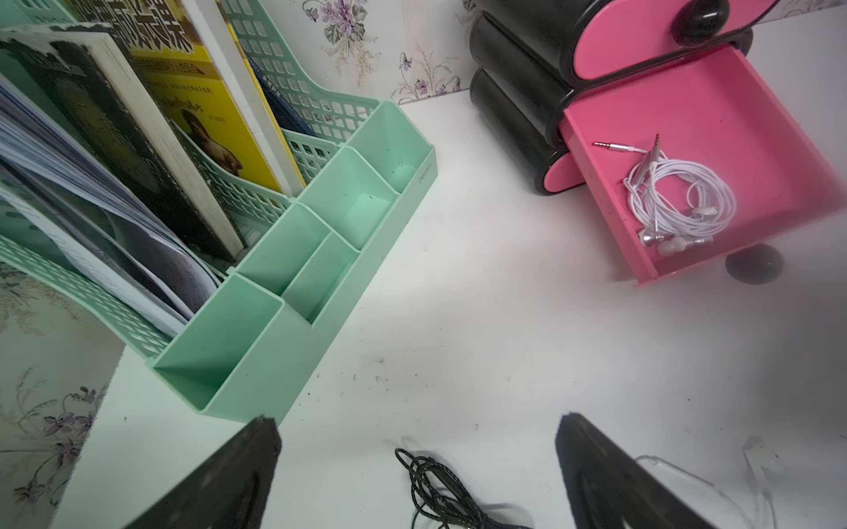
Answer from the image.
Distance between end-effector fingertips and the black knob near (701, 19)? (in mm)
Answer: ~311 mm.
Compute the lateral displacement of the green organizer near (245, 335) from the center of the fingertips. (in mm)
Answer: Left 156 mm.
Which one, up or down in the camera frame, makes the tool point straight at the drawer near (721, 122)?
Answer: Up.
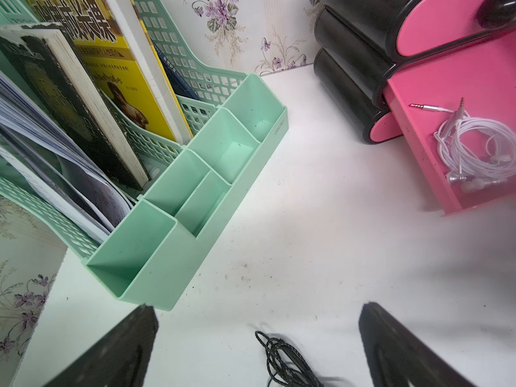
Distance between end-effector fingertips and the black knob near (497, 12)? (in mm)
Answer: ~315 mm.
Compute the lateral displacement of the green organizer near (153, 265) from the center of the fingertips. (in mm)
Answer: Left 104 mm.
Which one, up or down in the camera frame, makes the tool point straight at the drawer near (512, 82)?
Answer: Up.
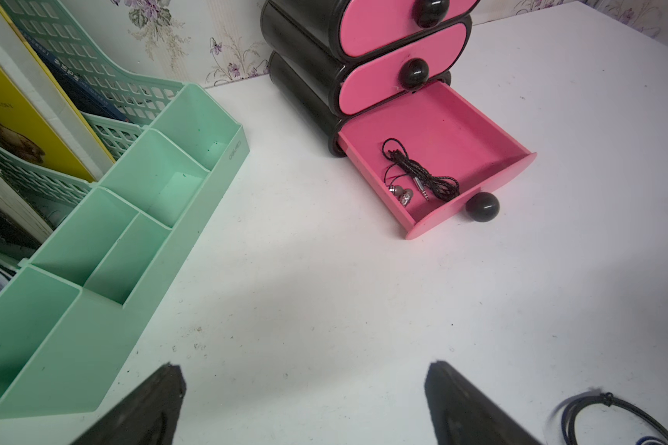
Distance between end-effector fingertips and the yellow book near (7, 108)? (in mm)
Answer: ~378 mm.
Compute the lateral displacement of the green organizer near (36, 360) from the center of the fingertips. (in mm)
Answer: Left 178 mm.
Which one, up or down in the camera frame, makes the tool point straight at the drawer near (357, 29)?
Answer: Up.
